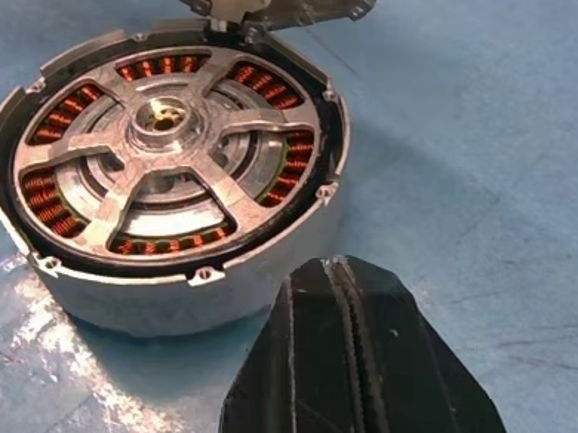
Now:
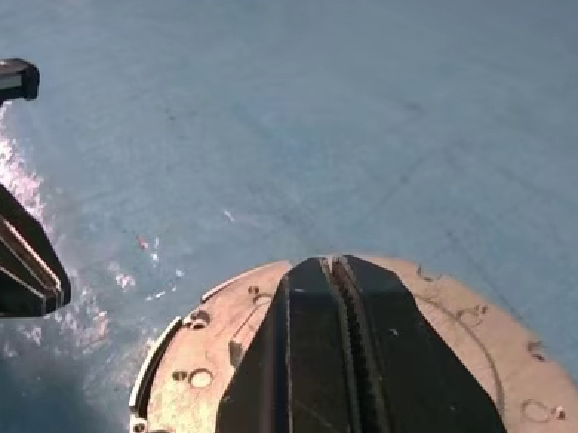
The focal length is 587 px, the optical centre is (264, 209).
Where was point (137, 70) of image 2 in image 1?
out of view
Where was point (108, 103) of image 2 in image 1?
out of view
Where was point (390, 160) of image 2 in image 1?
out of view
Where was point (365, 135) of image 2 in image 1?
out of view
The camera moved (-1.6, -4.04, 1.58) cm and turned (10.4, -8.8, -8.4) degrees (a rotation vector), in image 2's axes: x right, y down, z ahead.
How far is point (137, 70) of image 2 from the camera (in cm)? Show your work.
Same point in image 1: out of view, so can't triangulate
Estimated depth ≈ 33.8 cm
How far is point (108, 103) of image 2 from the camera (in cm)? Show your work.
Same point in image 1: out of view, so can't triangulate
Estimated depth ≈ 31.2 cm
